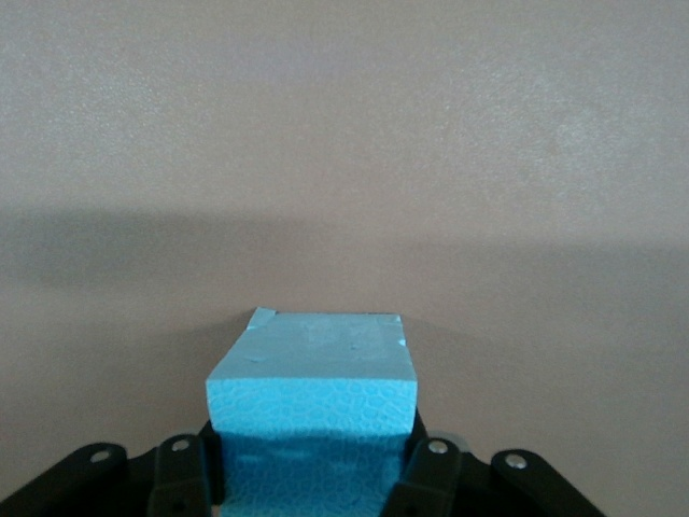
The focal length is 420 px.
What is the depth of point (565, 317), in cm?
17.2
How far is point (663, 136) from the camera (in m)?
0.16
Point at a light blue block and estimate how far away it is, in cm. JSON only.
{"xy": [312, 393], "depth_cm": 11.1}
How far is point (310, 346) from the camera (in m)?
0.13
